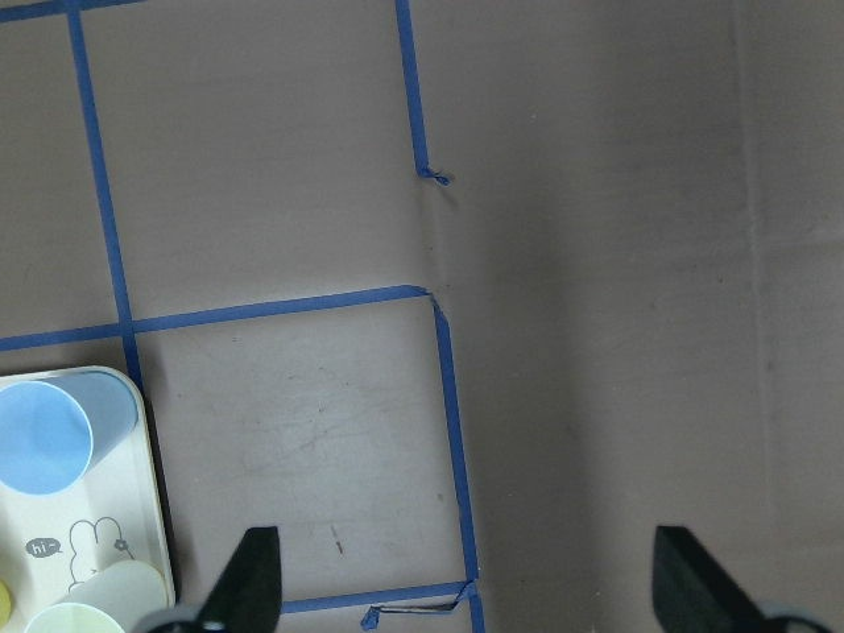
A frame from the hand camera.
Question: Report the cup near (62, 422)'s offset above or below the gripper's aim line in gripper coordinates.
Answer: 5.5 cm down

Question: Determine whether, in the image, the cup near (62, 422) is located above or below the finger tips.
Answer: above

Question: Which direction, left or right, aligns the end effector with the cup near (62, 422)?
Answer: left

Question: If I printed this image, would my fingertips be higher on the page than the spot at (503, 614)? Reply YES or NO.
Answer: YES

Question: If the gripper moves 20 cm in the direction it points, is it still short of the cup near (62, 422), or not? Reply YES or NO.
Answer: YES

